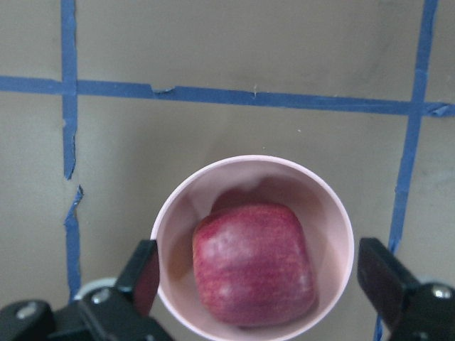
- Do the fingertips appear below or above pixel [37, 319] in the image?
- Above.
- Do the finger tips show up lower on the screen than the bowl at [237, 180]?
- Yep.
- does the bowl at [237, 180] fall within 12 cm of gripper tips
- Yep.
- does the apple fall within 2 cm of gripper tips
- Nope.
